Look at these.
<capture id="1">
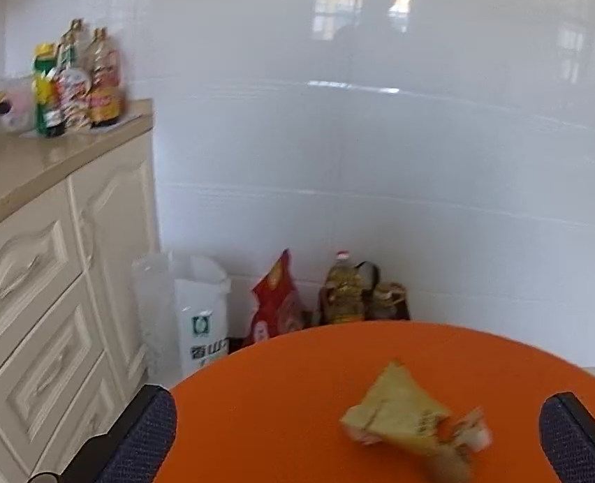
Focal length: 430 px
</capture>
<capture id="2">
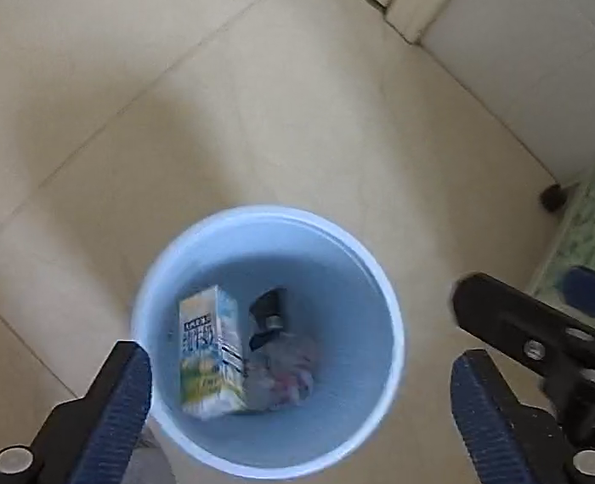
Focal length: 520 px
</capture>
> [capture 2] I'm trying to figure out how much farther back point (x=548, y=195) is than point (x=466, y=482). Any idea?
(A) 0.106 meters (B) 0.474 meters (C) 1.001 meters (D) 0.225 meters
(A)
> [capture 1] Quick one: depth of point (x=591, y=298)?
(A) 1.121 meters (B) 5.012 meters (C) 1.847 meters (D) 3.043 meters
(A)
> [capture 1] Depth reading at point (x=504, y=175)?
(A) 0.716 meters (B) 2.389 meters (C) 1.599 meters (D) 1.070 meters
(D)
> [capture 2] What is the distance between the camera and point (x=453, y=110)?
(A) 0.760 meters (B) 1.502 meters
(A)
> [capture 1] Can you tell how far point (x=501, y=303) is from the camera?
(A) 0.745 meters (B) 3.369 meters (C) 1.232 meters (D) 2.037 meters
(C)
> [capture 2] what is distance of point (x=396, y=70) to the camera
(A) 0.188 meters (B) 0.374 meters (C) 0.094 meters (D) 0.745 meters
(D)
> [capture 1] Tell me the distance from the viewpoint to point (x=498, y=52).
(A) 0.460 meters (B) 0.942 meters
(B)
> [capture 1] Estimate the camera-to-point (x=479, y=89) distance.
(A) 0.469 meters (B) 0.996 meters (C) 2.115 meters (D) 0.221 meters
(B)
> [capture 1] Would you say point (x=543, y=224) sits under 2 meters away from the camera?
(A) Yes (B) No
(A)
